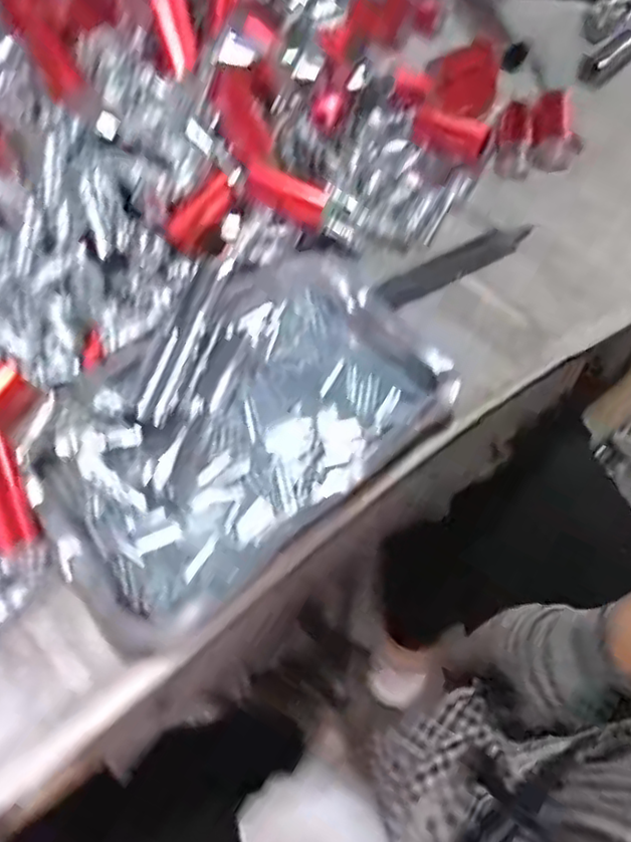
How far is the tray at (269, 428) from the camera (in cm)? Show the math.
Edge pixels: (66, 580), (385, 304)
True size ≈ 27.3 cm
Size in pixels = √((385 − 66)² + (580 − 304)²) = 422 px
Focal length ≈ 670 px
Depth = focal length × true size / size in pixels = 670 × 27.3 / 422 = 43.3 cm
